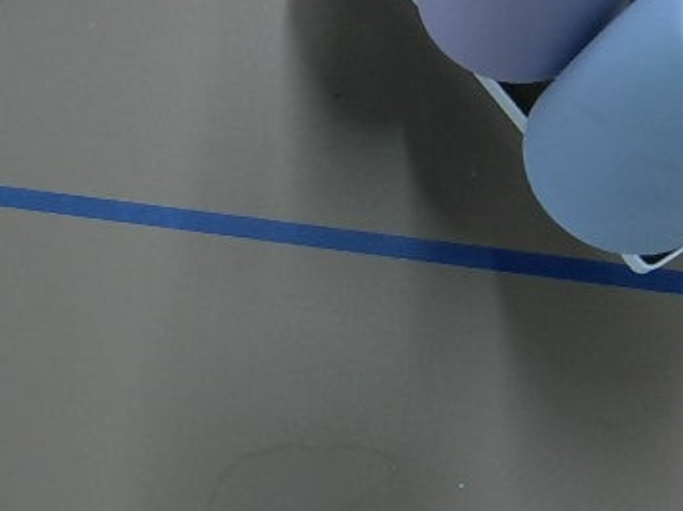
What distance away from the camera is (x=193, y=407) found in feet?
1.29

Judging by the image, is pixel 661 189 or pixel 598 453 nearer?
pixel 661 189

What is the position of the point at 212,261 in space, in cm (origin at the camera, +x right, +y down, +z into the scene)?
(-6.0, 0.3, 40.2)

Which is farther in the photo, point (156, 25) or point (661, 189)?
point (156, 25)

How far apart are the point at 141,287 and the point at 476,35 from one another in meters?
0.19

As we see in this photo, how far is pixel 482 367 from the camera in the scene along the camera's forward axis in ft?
1.27

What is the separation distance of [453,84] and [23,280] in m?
0.22

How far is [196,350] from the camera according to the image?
39.6 cm

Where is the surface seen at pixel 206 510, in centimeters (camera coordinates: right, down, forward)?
(-5.9, 11.2, 38.5)

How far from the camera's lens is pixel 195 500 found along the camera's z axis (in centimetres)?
38.6

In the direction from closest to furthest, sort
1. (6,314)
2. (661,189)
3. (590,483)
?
(661,189)
(590,483)
(6,314)

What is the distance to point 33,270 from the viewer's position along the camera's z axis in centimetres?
40.6

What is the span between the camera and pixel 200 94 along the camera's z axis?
1.362 ft

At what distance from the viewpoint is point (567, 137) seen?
11.87 inches

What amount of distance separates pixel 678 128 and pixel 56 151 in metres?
0.28

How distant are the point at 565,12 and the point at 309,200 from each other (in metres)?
0.15

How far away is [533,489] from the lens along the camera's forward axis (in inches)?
14.96

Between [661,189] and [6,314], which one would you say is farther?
[6,314]

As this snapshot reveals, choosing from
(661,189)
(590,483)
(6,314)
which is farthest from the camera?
(6,314)

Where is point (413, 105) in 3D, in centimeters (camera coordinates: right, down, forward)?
(3.3, -7.0, 40.9)

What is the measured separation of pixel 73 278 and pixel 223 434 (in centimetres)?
10.2

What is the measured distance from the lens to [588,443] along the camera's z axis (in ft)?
1.25

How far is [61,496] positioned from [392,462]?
149 millimetres
